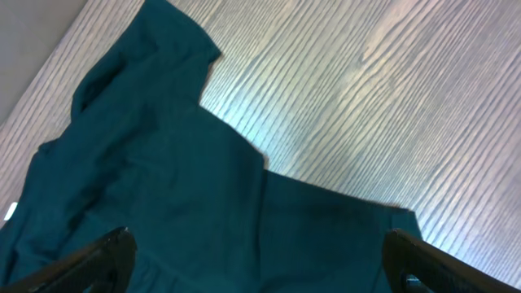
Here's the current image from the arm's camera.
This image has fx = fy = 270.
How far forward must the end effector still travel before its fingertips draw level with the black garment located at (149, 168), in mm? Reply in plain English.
The approach-axis offset between the TCP and the black garment located at (149, 168) is 245 mm.
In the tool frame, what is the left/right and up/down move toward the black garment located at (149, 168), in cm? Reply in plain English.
To center the black garment located at (149, 168) on the tool axis, the gripper moves 15.2 cm to the left and 10.8 cm down.
